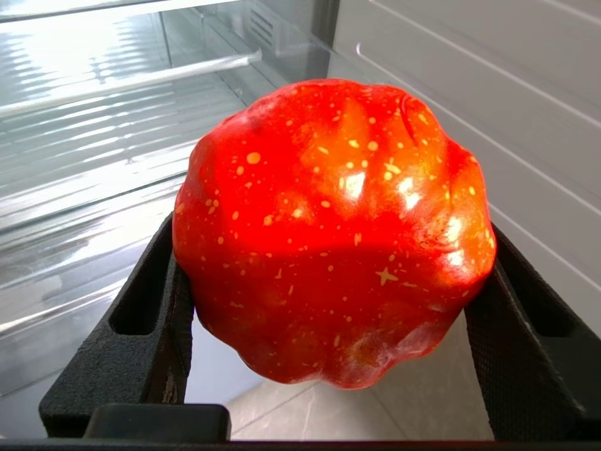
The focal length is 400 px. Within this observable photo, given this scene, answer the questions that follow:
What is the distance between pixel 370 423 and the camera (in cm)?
112.2

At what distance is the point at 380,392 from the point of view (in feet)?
3.73

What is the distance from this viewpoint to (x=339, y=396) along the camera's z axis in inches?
44.96

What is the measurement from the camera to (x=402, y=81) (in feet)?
1.36

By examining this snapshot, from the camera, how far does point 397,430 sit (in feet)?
3.59
